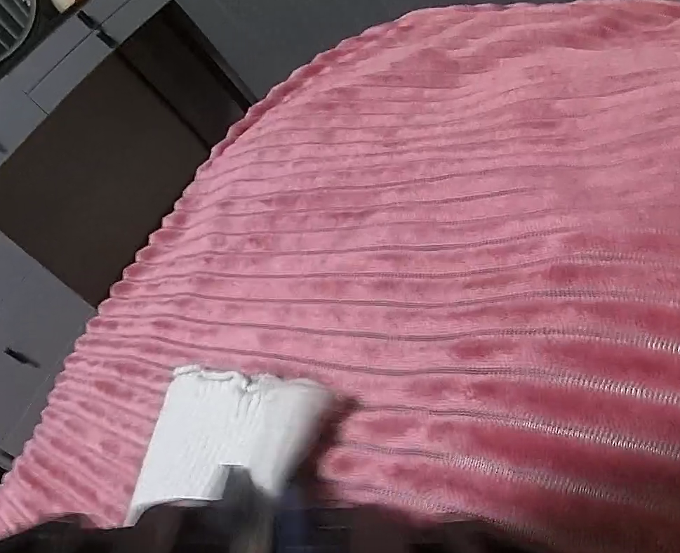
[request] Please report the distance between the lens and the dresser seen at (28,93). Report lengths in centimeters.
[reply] 101.5 centimeters.
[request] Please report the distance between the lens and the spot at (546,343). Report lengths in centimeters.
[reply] 14.4 centimeters.
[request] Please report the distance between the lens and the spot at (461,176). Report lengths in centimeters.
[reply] 21.8 centimeters.
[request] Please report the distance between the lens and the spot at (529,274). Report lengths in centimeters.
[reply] 16.5 centimeters.
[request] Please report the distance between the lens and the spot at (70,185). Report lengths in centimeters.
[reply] 150.2 centimeters.
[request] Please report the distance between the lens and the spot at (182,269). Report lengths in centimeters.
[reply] 29.1 centimeters.
